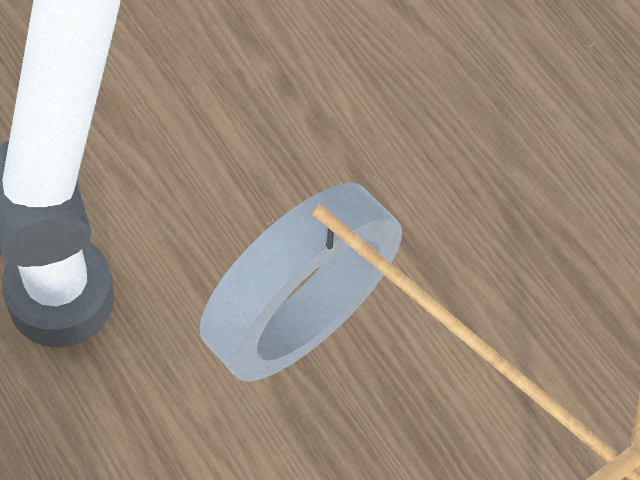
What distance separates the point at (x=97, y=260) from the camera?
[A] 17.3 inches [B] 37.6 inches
B
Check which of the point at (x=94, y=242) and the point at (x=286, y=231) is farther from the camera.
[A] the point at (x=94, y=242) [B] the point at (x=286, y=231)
A
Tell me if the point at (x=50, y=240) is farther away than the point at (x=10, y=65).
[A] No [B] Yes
A
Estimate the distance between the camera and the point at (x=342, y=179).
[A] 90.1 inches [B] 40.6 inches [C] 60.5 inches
B
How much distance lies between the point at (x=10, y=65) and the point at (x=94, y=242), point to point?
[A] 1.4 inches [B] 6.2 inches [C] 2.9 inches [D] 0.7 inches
B
